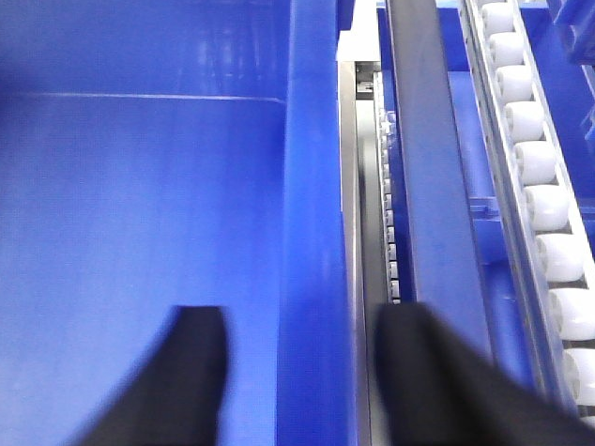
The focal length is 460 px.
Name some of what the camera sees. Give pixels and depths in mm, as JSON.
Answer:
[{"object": "bin", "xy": [138, 185], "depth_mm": 307}, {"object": "white roller track", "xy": [532, 167], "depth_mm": 313}]

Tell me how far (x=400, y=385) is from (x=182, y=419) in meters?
0.040

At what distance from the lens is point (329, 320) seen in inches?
5.96

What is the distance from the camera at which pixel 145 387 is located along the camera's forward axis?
0.083 meters

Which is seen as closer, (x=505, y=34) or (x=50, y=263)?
(x=50, y=263)

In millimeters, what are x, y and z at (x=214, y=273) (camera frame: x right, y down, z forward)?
(-50, 31, 281)

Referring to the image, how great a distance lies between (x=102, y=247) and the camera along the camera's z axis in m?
0.289

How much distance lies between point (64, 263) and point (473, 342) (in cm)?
23.6

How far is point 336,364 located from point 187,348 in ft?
0.217

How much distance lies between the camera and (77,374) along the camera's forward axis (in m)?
0.258

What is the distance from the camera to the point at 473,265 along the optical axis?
0.250 metres

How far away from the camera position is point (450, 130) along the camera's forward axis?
292 millimetres

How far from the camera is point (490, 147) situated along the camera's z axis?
0.366m

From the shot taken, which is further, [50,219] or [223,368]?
[50,219]

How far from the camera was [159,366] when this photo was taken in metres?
0.088

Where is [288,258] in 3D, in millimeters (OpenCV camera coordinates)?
(-3, 13, 163)

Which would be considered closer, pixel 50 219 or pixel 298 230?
pixel 298 230

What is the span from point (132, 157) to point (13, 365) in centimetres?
14.2
